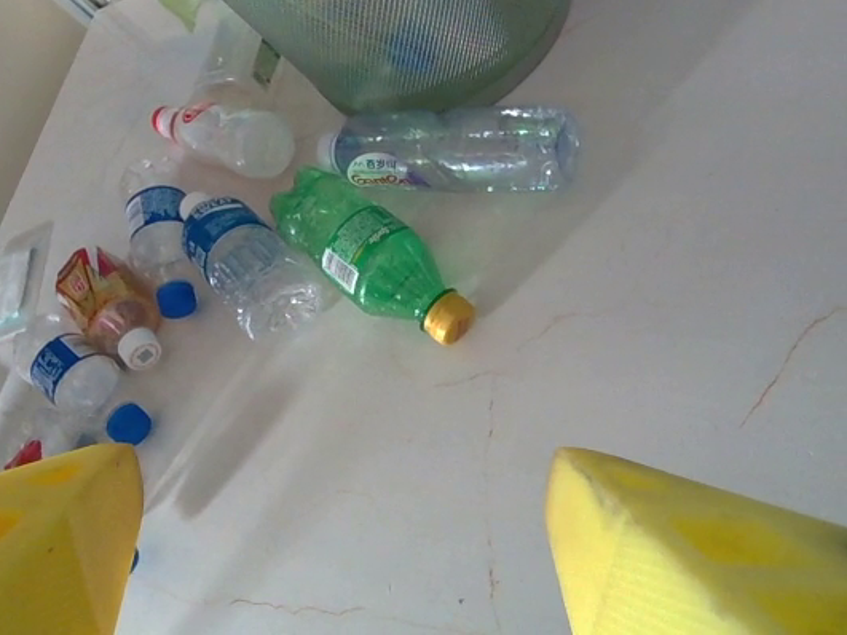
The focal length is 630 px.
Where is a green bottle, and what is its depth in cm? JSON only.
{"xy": [364, 248], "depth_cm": 38.5}
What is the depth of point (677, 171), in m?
0.36
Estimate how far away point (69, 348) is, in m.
0.51
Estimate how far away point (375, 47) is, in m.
0.39
